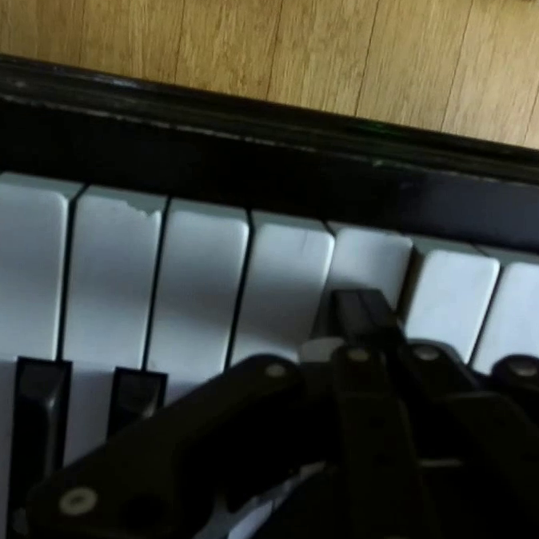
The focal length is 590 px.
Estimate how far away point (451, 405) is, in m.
0.102
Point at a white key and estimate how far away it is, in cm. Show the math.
Location: (371, 255)
Edges: (332, 255), (406, 273)
Size in pixels = √((406 − 332)² + (273 − 255)²) = 76 px
Real size ≈ 2.2 cm
Distance = focal length × real size ÷ size in pixels = 590 × 2.2 ÷ 76 = 17.1 cm
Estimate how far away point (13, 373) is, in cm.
16.4
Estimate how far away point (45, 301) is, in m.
0.158
